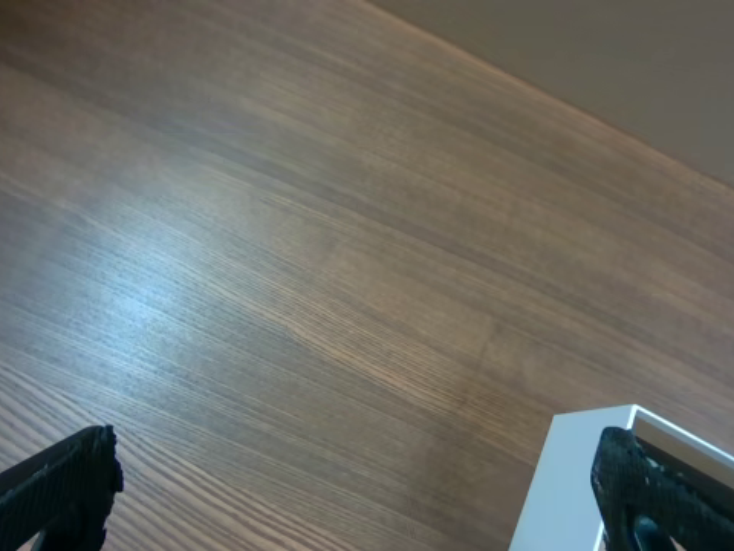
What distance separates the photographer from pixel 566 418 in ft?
1.358

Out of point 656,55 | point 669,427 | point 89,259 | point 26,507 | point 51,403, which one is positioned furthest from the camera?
point 656,55

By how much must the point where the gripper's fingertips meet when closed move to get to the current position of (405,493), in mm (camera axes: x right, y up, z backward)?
(33, -138, -296)

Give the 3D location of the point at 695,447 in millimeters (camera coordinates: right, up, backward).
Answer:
(232, -122, -350)

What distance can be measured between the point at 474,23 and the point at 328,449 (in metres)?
0.453

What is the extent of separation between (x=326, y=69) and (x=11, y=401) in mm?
415

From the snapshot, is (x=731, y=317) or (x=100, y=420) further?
(x=731, y=317)

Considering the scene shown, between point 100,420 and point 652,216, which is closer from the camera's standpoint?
point 100,420

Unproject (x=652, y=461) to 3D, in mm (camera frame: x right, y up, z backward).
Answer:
(45, -29, -78)

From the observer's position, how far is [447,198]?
1.620 ft

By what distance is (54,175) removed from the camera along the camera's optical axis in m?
0.430

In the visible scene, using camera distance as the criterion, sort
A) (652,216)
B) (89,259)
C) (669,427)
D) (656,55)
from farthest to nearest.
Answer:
(652,216) → (656,55) → (89,259) → (669,427)

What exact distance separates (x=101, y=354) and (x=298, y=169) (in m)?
0.236

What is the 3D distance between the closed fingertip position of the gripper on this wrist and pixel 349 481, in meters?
0.318

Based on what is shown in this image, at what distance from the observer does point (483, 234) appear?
1.595 ft

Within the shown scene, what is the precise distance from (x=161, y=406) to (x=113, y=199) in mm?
187

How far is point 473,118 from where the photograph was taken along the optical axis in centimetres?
53.4

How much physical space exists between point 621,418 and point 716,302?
9.76 inches

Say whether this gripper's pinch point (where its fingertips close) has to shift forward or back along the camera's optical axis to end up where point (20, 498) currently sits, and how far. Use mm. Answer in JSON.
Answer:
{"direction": "back", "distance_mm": 27}

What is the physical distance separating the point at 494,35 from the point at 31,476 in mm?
573

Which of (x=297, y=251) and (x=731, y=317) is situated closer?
(x=297, y=251)

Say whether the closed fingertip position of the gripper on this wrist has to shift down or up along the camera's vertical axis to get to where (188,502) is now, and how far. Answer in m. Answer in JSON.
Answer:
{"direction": "down", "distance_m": 0.134}

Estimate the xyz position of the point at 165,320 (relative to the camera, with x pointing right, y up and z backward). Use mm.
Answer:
(-165, -37, -405)

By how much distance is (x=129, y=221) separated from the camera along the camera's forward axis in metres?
0.428

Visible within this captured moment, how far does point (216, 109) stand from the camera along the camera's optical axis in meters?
0.482

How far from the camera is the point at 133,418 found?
375mm

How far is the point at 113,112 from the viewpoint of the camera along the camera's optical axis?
1.516 feet
